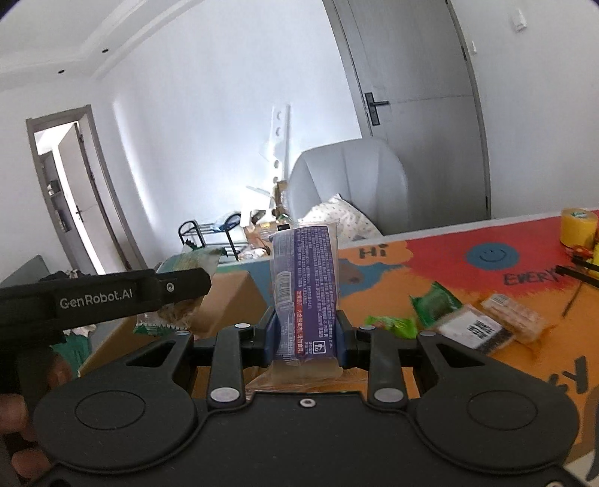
How much is the width of the purple snack packet? Report lengths in inches.
Answer:
1.2
Who's closer to the camera, the purple snack packet or the box?
Answer:
purple snack packet
